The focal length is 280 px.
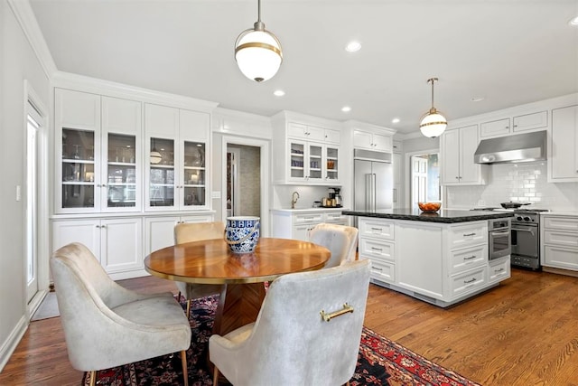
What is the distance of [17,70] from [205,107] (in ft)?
7.46

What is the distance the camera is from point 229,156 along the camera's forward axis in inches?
241

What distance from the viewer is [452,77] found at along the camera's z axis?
3.43m

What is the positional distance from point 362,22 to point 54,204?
3768 millimetres

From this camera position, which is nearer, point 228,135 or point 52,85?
point 52,85

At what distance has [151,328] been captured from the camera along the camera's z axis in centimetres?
132

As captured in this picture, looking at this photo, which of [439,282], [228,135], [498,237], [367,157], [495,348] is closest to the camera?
[495,348]

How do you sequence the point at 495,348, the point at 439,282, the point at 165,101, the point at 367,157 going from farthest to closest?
the point at 367,157 → the point at 165,101 → the point at 439,282 → the point at 495,348

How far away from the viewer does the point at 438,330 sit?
2279mm

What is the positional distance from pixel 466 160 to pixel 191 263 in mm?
5421

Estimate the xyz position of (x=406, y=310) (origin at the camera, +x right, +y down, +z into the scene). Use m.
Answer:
(1.11, 1.11, 2.67)

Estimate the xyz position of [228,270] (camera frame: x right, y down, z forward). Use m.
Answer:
(-0.28, 0.36, 1.31)

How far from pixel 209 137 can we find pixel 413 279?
333 cm

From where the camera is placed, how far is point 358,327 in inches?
42.6

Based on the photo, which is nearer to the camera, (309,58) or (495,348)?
(495,348)

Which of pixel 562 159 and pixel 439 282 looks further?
pixel 562 159

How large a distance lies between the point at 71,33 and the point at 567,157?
6194mm

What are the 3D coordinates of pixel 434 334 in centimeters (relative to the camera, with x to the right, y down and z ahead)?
(114, 111, 221)

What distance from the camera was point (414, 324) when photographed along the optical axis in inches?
94.3

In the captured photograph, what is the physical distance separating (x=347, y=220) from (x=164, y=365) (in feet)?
13.8

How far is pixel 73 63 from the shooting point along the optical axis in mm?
3029

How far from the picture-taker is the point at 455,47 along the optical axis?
8.93 ft

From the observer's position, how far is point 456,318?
2.50 m
